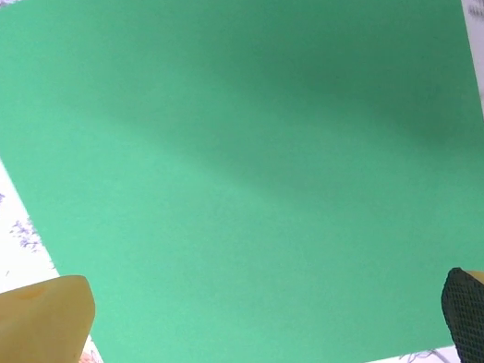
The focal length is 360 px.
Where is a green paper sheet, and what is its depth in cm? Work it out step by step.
Pixel: (233, 117)
Endpoints: (21, 196), (479, 107)
Size in pixels = sqrt((479 - 21)^2 + (196 - 107)^2) = 467 px
Actual size ≈ 19.0 cm
Depth = focal length * actual size / size in pixels = 360 * 19.0 / 467 = 14.6 cm
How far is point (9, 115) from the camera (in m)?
0.147
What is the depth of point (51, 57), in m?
0.139
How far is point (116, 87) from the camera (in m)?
0.140
